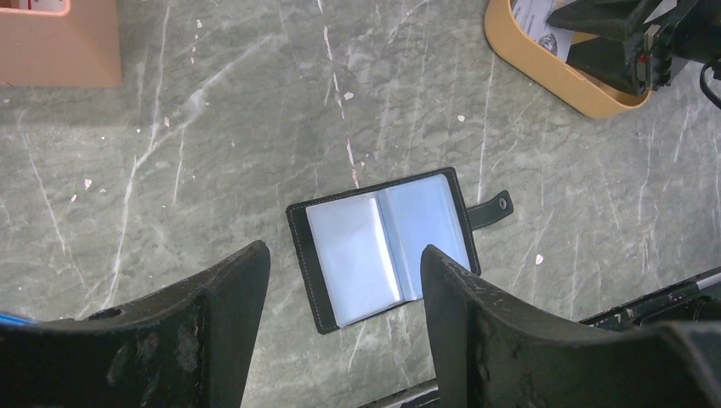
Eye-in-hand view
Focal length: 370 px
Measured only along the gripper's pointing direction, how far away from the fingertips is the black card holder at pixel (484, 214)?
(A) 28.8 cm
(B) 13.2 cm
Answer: B
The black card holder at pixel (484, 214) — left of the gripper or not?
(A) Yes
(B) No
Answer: B
